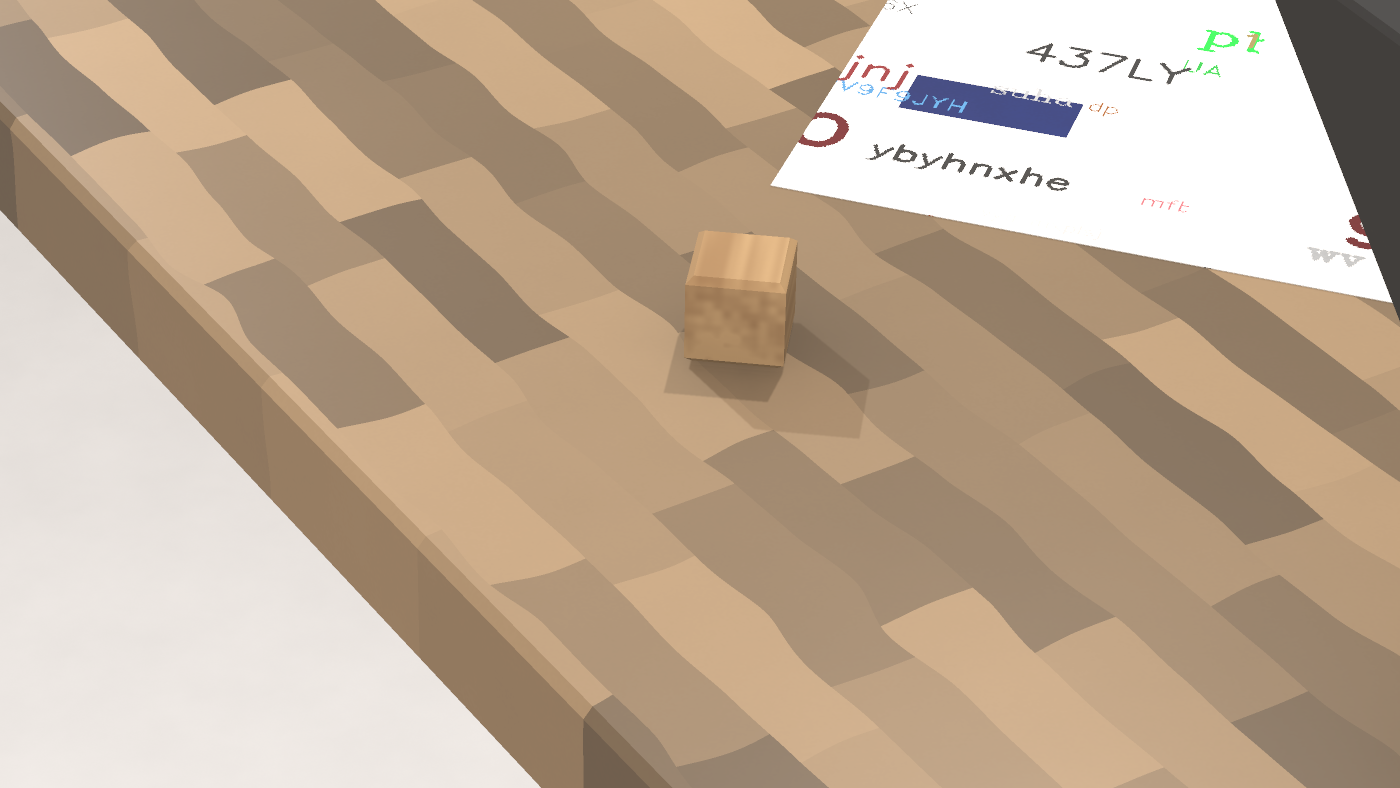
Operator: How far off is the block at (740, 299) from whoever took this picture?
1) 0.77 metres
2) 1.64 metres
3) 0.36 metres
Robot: 1) 0.77 metres
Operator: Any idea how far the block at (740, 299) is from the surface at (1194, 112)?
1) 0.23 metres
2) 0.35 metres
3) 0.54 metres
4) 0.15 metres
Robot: 4) 0.15 metres
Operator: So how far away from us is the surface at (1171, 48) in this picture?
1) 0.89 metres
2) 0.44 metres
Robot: 1) 0.89 metres
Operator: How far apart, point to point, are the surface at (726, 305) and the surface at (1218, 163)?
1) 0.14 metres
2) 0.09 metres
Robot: 1) 0.14 metres
